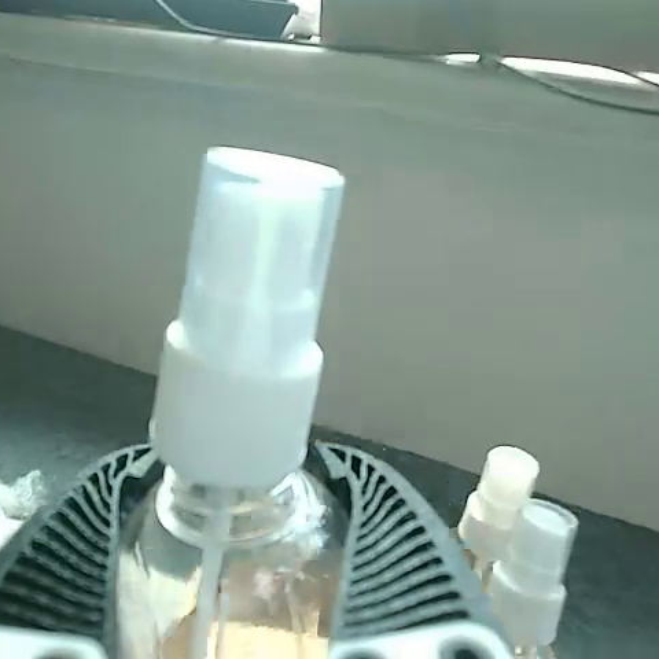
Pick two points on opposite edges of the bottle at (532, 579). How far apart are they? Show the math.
Actual size ≈ 2.3 cm
Opposite edges: (491, 571), (563, 585)
Size in pixels = sqrt((563 - 491)^2 + (585 - 571)^2) = 73 px
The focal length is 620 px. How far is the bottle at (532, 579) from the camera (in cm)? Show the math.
Distance = focal length * actual size / size in pixels = 620 * 2.3 / 73 = 19.5 cm
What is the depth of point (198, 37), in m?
0.362
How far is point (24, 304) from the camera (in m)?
0.542
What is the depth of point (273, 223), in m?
0.078
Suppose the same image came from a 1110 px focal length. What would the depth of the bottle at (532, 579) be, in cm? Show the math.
Distance = focal length * actual size / size in pixels = 1110 * 2.3 / 73 = 35.0 cm
